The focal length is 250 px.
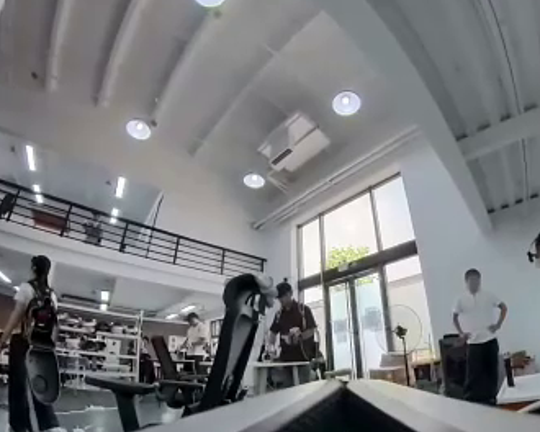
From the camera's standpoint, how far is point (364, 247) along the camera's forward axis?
18.103 feet

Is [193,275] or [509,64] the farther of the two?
[193,275]

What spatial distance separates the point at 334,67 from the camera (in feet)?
15.409

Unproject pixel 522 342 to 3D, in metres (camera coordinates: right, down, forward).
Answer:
(3.460, 1.700, 1.953)

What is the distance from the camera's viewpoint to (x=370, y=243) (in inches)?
212.90

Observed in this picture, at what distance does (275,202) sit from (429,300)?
562.2cm

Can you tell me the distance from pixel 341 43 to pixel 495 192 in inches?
151.02

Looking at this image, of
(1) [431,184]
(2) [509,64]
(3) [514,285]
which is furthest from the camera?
(1) [431,184]

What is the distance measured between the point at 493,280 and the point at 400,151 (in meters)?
3.516

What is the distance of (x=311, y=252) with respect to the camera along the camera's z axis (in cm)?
702.5

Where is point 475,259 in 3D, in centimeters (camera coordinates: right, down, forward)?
(325.0, 59.9, 300.6)

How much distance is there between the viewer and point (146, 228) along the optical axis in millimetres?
6103

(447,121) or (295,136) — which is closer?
(447,121)

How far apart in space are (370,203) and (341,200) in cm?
95.0

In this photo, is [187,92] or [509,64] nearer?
[509,64]

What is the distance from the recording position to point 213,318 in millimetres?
8203

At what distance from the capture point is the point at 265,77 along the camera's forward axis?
5.200 meters

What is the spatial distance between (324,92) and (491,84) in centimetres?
413.8

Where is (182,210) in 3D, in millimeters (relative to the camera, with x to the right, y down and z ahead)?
(-2401, -188, 7001)

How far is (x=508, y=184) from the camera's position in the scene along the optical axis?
237.1 cm

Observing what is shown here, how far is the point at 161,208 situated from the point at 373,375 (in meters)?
6.297

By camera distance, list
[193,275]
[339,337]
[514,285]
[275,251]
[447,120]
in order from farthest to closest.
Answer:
[275,251]
[193,275]
[339,337]
[514,285]
[447,120]

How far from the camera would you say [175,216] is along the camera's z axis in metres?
6.838
